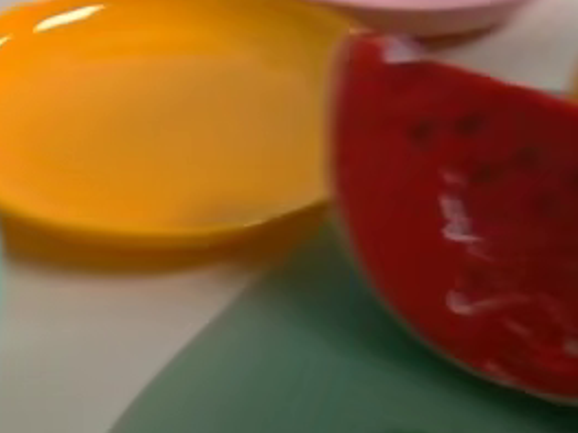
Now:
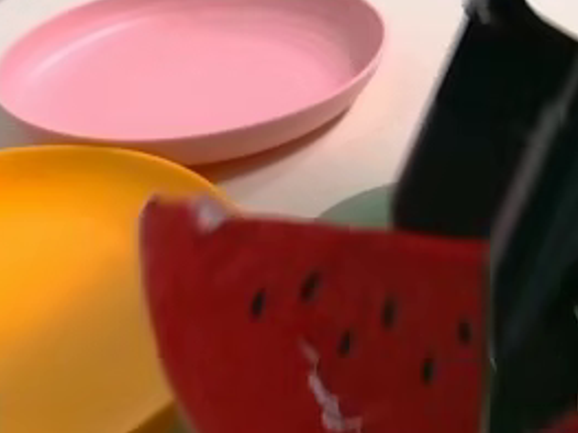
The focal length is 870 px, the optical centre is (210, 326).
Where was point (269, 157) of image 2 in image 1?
[431, 43]
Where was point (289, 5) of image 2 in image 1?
out of view
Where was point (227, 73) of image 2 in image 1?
out of view
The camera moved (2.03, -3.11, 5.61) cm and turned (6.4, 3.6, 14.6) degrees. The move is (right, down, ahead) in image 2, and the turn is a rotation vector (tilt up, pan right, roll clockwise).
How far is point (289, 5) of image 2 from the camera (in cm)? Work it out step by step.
In image 1: out of view, so can't triangulate
Estimated depth ≈ 48.8 cm
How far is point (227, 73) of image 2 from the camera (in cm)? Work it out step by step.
In image 1: out of view, so can't triangulate
Estimated depth ≈ 44.8 cm
